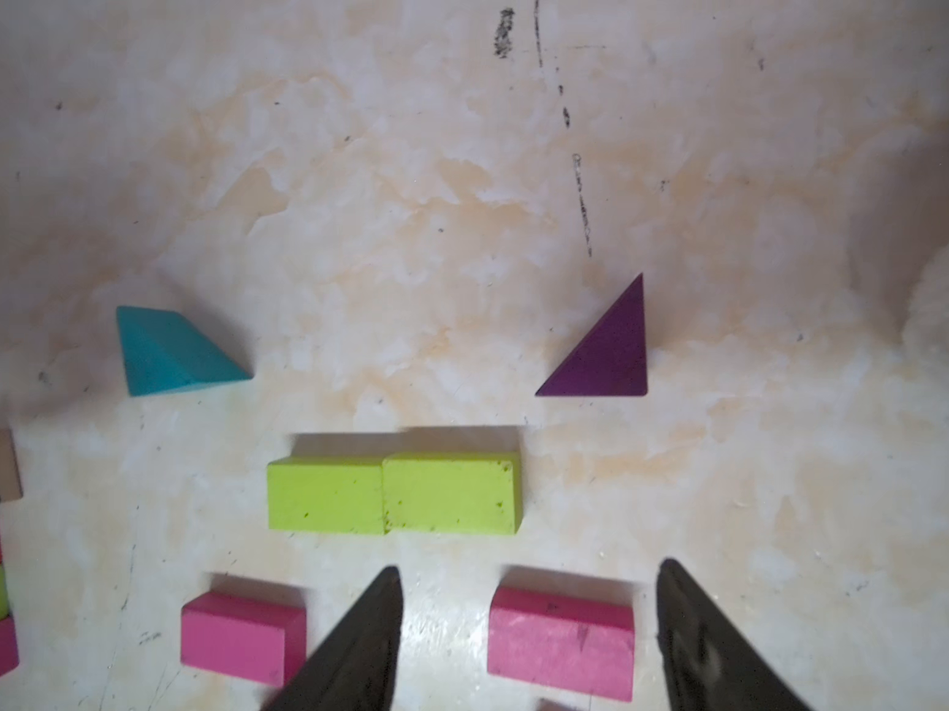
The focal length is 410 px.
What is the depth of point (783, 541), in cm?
16.4
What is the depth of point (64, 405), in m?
0.239
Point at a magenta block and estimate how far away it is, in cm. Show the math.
Location: (561, 642)
Endpoints: (488, 630), (633, 655)
Apparent span = √((633 − 488)² + (655 − 630)²) = 147 px
Real span ≈ 5.9 cm
Depth = focal length × real span / apparent span = 410 × 5.9 / 147 = 16.5 cm
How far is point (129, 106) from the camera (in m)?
0.227
